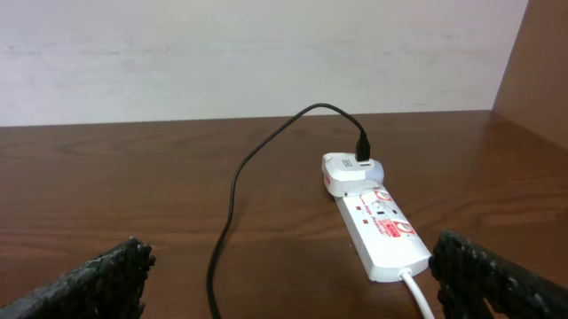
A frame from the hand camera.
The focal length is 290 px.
Q: From this vantage point, how far off is the point at (32, 176)?
[1] 43 centimeters [2] 25 centimeters
A: 1
Q: Which would the camera see as farther away: the point at (391, 128) or the point at (381, 289)?
[1] the point at (391, 128) [2] the point at (381, 289)
A: 1
Q: Which is at a greater distance from the camera, the point at (521, 191) or the point at (469, 306)?
[1] the point at (469, 306) [2] the point at (521, 191)
A: 2
Q: I need to know which is nearer the camera, the point at (411, 269) or the point at (201, 130).
[1] the point at (201, 130) [2] the point at (411, 269)
A: 2
Q: Please give distance of the point at (469, 306) from the point at (201, 130).
[1] 15 centimeters [2] 29 centimeters [3] 55 centimeters [4] 102 centimeters
A: 3
